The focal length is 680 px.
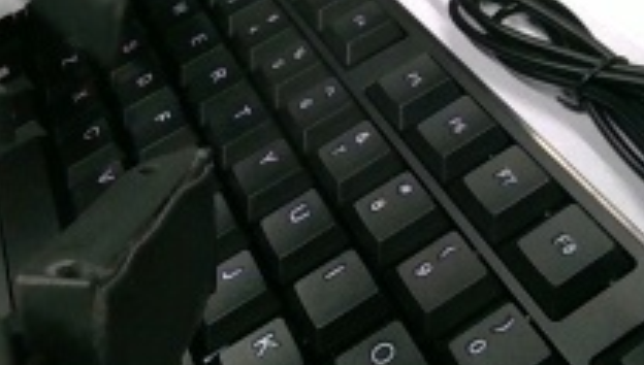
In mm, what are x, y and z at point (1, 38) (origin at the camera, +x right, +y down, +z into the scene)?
(-108, -49, 234)

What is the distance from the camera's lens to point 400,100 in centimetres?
15.9

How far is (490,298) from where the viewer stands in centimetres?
12.6

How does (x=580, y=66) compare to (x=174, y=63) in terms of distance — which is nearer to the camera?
(x=580, y=66)

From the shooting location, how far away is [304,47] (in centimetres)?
18.2

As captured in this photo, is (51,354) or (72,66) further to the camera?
(72,66)

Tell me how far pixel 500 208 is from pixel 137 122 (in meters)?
0.103

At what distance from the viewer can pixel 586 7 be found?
0.191 m

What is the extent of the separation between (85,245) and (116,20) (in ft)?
0.393

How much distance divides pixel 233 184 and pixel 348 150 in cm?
3.0

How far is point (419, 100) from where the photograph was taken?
0.517 ft

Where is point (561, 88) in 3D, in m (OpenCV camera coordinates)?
(0.062, -0.024, 0.168)

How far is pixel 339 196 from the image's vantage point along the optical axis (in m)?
0.151

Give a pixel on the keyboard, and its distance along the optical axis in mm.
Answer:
[342,187], 151 mm

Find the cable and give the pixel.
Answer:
(636,100)

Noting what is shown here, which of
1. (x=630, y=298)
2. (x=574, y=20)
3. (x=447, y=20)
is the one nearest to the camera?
(x=630, y=298)

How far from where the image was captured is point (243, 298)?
14.1 centimetres

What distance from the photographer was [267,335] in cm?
13.4
